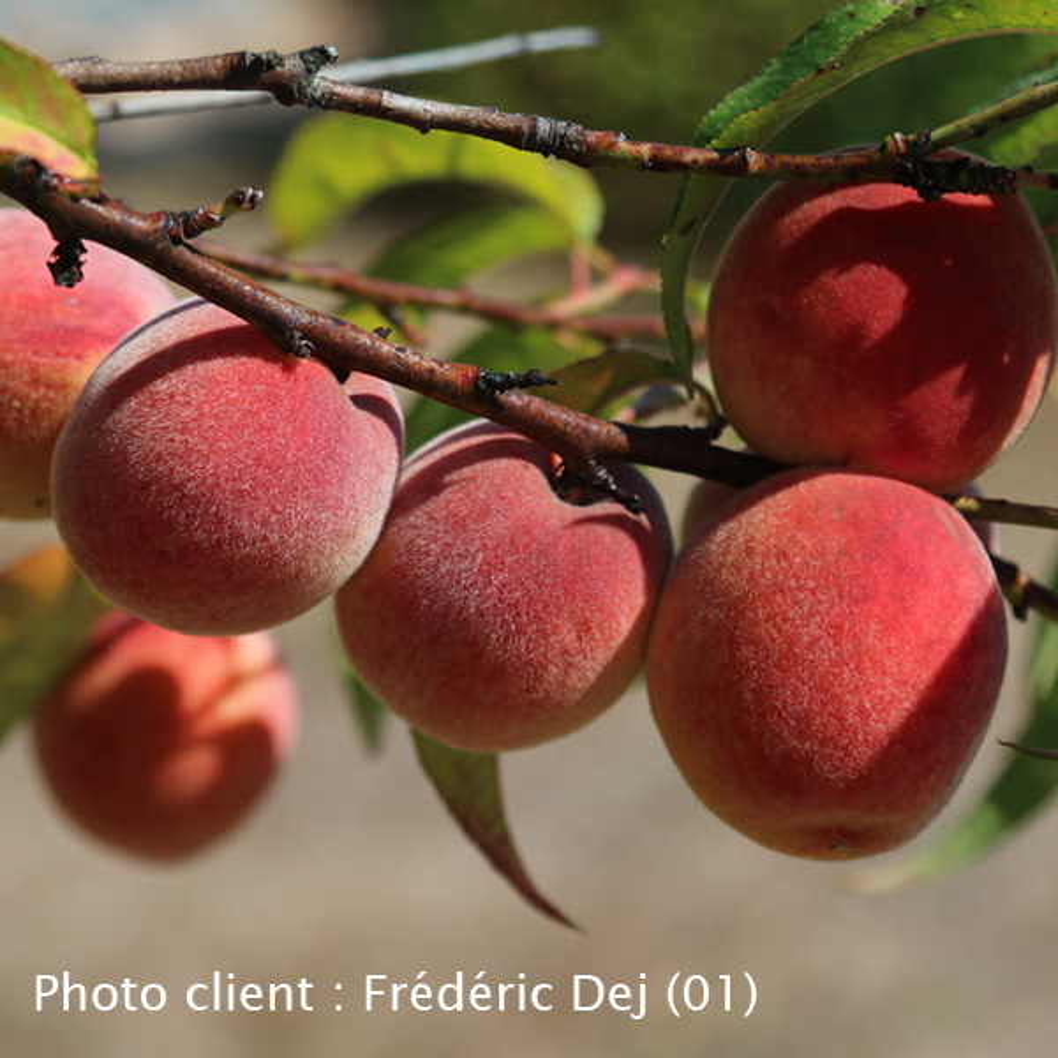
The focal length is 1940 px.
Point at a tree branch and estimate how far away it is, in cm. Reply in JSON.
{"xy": [450, 297], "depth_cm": 44.7}
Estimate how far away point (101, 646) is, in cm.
47.0
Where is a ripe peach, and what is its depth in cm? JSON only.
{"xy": [827, 660], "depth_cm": 31.0}
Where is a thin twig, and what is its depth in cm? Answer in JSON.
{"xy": [346, 69], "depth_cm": 40.5}
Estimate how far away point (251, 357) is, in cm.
30.7
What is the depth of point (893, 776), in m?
0.311
